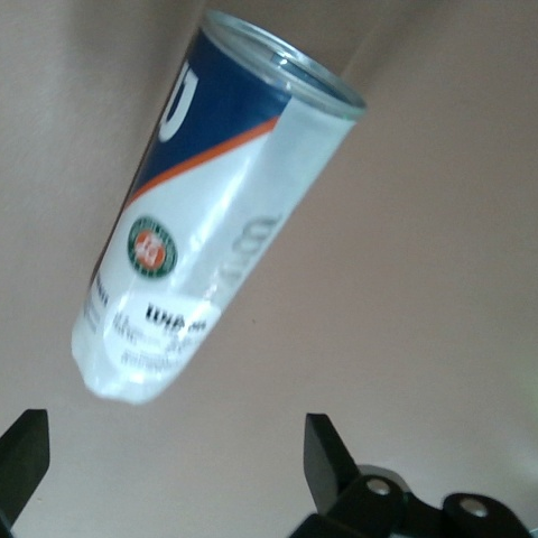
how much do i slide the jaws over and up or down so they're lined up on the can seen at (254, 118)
2.8 centimeters to the right, then 11.9 centimeters up
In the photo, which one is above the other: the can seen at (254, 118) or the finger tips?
the can seen at (254, 118)
